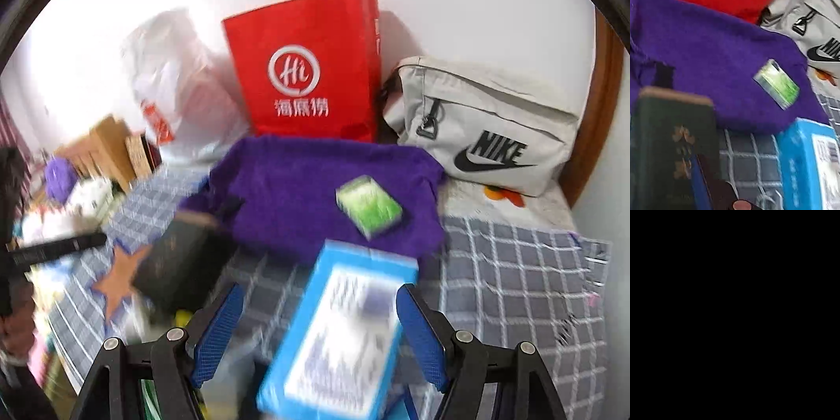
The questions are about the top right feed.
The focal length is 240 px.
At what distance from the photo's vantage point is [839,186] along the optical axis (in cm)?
30.4

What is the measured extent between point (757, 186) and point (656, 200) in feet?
0.537

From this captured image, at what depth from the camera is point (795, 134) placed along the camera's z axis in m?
0.325

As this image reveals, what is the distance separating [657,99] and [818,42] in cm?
40.6

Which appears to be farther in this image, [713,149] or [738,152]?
[738,152]

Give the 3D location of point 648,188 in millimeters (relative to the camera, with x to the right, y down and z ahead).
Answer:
(-63, 65, 168)

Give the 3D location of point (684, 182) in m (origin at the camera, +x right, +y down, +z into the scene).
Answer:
(-0.039, 0.063, 0.185)

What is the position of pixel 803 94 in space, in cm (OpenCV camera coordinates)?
(12.8, -1.9, 43.5)

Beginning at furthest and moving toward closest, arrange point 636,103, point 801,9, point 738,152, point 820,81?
point 820,81 → point 801,9 → point 738,152 → point 636,103

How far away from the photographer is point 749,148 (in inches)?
12.78

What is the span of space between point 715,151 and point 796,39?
1.189 ft

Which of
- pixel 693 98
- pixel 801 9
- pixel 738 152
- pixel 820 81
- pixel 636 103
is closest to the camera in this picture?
pixel 636 103

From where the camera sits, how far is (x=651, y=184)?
170 mm

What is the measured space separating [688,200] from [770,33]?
0.374 meters

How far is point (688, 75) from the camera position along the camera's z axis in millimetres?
330

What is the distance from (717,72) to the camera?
0.367 m

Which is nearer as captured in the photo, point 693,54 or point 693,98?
point 693,98

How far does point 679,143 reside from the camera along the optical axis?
0.662 ft

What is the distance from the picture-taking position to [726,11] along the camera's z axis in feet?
1.384

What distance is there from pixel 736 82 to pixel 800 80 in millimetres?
148

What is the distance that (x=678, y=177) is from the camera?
18.4cm

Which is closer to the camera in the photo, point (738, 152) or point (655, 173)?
point (655, 173)

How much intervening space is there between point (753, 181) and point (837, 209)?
0.127m
